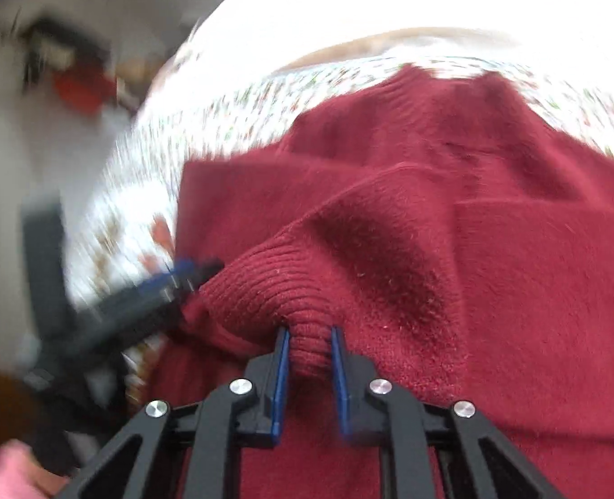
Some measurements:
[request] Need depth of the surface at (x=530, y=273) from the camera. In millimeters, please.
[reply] 113 mm.
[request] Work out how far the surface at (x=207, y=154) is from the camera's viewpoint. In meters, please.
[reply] 0.305 m.
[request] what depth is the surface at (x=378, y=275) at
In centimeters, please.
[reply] 12.2 cm.
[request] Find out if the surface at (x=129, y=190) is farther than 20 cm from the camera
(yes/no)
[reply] Yes.
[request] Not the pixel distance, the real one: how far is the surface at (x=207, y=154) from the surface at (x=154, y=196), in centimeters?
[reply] 9.7 cm.
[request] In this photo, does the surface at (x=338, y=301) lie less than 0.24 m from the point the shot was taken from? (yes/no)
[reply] Yes.
